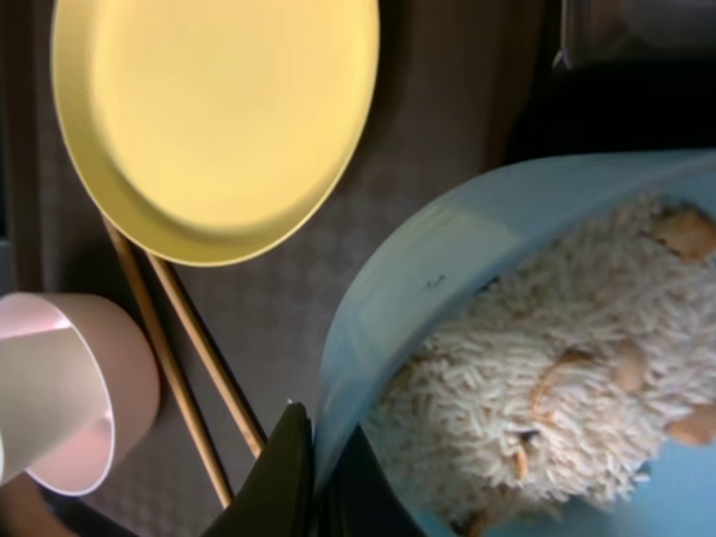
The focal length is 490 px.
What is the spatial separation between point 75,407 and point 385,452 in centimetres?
20.3

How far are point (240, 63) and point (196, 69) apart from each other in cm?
2.6

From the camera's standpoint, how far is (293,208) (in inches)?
8.57

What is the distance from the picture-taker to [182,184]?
0.809 ft

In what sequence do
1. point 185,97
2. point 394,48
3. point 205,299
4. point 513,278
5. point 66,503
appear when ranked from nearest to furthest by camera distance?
1. point 513,278
2. point 394,48
3. point 185,97
4. point 205,299
5. point 66,503

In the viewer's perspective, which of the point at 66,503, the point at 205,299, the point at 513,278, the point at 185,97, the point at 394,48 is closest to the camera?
the point at 513,278

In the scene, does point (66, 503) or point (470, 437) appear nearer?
point (470, 437)

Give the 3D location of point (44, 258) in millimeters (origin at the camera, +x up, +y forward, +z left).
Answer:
(7, 305, 211)

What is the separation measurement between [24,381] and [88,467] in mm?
72

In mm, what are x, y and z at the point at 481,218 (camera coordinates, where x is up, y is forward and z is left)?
(9, 91, -22)

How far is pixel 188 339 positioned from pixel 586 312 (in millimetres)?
209

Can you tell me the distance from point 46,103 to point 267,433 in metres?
0.239

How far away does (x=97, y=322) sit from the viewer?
9.87 inches

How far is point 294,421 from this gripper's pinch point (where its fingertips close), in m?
0.015

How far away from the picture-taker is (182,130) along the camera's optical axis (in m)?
0.239

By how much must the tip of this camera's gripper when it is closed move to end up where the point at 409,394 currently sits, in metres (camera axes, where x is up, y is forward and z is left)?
(0.002, 0.032, -0.022)

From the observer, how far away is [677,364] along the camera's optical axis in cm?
13.2

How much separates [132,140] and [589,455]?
24.9cm

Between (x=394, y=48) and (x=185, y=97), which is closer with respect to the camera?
(x=394, y=48)

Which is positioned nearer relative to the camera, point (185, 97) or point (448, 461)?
point (448, 461)

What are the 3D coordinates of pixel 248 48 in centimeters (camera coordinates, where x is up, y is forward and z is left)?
(10.2, 21.8, 5.1)

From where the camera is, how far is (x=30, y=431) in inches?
8.71

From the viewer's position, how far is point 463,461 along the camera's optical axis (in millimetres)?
133

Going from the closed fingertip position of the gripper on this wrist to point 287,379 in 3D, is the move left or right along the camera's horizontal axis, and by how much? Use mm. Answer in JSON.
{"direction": "left", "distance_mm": 27}

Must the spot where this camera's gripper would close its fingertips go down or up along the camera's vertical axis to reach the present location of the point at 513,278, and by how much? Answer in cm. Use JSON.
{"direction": "up", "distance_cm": 3.2}

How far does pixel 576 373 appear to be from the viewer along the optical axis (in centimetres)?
13.2

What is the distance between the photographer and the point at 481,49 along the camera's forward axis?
0.609 ft
